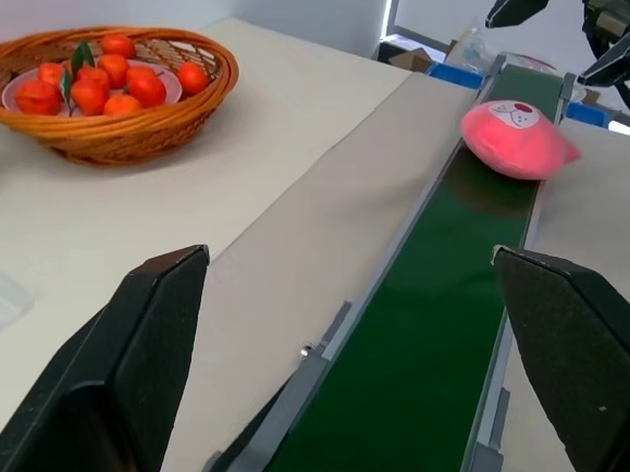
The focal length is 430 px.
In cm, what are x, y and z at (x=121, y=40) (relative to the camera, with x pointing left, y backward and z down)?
(23.8, -51.9, -24.0)

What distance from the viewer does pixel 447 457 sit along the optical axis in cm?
20.2

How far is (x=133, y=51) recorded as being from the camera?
1.738 feet

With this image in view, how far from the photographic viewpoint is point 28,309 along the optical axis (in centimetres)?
31.2

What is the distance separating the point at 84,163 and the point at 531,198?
1.384 feet

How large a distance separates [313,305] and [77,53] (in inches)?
15.50

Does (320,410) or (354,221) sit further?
(354,221)

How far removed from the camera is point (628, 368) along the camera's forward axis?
61mm

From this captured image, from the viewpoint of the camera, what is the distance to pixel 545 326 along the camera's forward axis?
0.082 m

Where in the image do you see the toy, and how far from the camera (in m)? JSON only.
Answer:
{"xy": [516, 139], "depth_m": 0.357}

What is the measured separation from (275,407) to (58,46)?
1.713 feet

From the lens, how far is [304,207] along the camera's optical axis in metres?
0.423

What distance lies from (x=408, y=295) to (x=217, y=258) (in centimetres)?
17.2

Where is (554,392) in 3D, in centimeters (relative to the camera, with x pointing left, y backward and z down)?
(-4.4, -7.9, 2.9)

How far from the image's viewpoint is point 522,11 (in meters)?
0.264

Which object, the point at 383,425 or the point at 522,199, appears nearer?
the point at 383,425

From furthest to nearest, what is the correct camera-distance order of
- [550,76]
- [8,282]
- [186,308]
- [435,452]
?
[550,76], [8,282], [435,452], [186,308]

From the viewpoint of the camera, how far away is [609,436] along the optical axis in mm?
65
